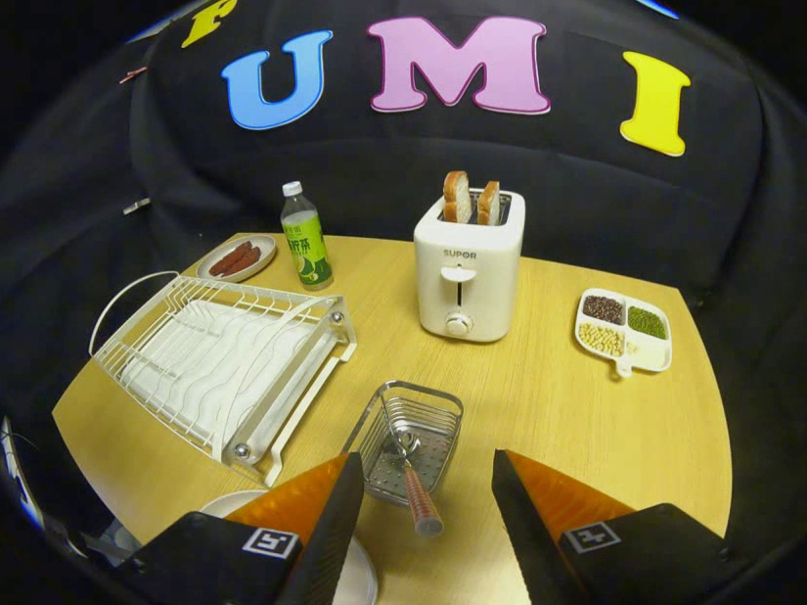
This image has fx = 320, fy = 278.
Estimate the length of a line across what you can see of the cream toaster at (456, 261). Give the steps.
Physical span ~ 10.9 cm
Edges: (416, 257), (517, 269)
Apparent span = sqrt((517 - 416)**2 + (269 - 257)**2) = 102 px
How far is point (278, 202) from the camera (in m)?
0.679
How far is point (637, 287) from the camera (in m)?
0.492
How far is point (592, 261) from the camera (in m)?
0.647
